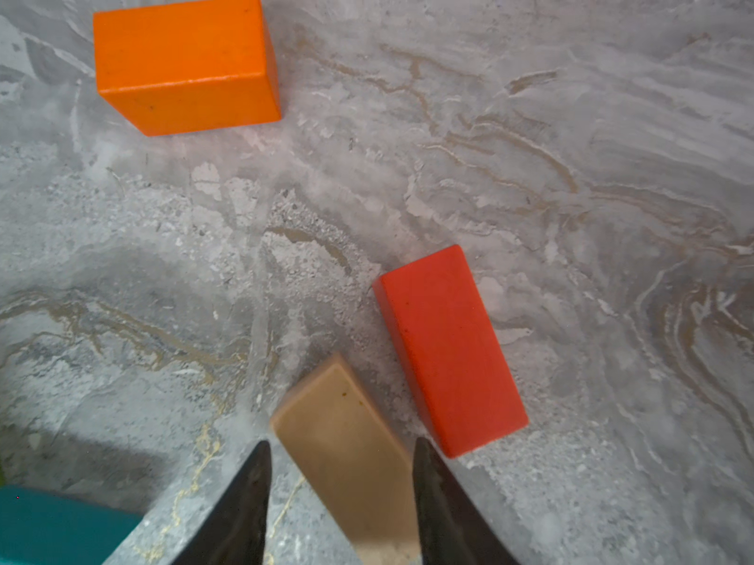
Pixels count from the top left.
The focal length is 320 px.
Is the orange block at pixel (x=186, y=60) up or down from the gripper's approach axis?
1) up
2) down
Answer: 1
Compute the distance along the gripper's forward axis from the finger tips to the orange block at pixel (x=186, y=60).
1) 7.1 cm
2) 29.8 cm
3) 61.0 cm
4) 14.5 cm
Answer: 1
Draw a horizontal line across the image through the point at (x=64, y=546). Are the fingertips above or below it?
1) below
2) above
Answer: 2
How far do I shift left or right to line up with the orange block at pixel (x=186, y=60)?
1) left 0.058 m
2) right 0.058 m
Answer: 1
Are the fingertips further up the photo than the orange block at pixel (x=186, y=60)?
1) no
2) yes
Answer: 1
